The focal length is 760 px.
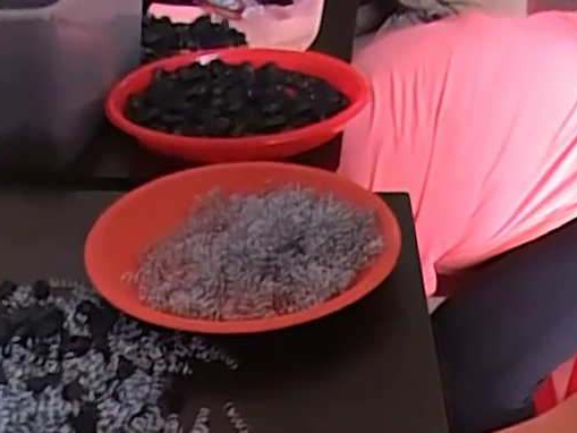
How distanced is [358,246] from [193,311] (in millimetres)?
112

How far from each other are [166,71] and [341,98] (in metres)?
0.208

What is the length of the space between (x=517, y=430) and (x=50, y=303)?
0.292 meters

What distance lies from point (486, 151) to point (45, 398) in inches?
24.14

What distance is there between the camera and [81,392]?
39.3 centimetres

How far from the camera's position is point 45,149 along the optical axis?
0.661m

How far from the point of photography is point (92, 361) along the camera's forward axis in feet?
1.356

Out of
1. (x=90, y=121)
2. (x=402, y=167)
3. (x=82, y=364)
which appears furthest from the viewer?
(x=402, y=167)

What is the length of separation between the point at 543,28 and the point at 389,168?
1.136ft

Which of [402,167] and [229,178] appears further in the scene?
[402,167]

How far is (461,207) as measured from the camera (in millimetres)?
872

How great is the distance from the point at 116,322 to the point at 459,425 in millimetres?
509

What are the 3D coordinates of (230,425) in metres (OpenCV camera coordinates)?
(-0.029, 0.104, 0.379)

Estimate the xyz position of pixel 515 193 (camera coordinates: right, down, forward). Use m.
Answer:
(0.259, -0.027, 0.880)

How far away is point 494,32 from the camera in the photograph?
3.135ft

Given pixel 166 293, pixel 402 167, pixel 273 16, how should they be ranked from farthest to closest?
pixel 273 16, pixel 402 167, pixel 166 293

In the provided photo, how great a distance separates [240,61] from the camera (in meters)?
0.848

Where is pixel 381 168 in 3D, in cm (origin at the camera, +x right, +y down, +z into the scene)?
(10.2, -5.3, 83.7)

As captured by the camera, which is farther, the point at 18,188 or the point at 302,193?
the point at 18,188

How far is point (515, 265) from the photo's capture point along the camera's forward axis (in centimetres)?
89.4

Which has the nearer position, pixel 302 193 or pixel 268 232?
pixel 268 232

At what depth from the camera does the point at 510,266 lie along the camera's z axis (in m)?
0.898

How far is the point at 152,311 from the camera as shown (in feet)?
1.439
